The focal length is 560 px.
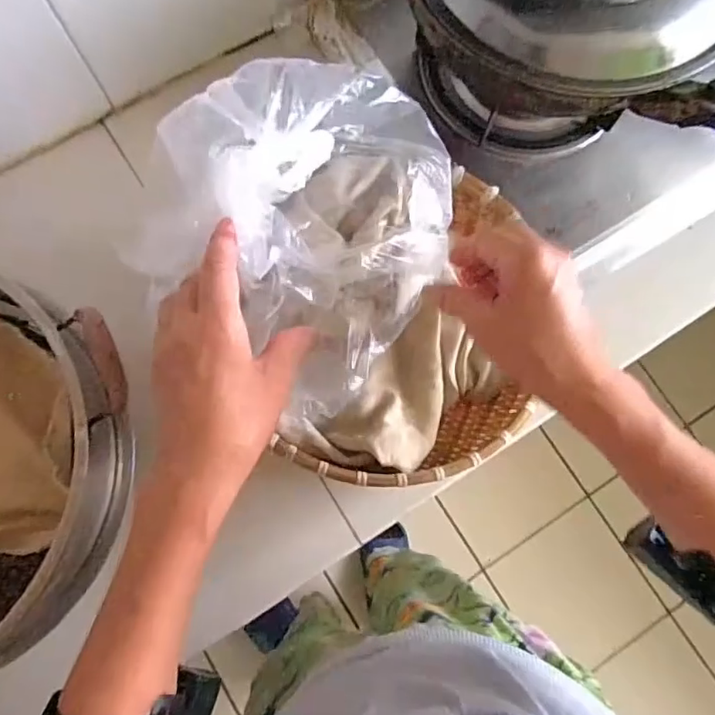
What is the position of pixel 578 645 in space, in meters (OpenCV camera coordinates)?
(0.493, 0.640, 1.239)

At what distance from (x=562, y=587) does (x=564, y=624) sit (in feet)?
0.26

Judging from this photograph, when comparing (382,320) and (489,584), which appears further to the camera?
(489,584)

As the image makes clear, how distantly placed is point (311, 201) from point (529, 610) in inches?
47.20

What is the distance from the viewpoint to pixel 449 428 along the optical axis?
512 mm

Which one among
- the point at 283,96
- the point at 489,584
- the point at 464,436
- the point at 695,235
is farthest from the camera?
the point at 489,584

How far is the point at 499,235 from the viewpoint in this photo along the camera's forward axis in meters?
0.35

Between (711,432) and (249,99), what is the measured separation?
180.6 centimetres

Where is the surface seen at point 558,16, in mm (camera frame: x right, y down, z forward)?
(175, -296, 484)

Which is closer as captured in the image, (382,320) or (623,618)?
(382,320)

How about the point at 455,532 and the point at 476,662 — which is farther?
the point at 455,532

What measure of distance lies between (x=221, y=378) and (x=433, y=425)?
0.21 m

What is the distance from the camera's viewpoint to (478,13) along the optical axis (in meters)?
0.49

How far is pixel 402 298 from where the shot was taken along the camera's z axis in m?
0.44

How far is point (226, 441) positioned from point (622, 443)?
0.717 ft

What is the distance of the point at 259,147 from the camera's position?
371 mm

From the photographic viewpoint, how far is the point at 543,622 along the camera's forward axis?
128.9 centimetres

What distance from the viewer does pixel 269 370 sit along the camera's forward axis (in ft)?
1.12

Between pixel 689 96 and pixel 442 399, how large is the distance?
0.985ft

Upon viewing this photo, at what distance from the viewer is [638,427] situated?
29.8 centimetres

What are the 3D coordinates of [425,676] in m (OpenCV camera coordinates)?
(0.045, 0.211, 0.367)

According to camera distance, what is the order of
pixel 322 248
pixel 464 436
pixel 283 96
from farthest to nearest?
pixel 464 436 → pixel 322 248 → pixel 283 96

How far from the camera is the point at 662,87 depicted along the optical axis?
43.9 cm
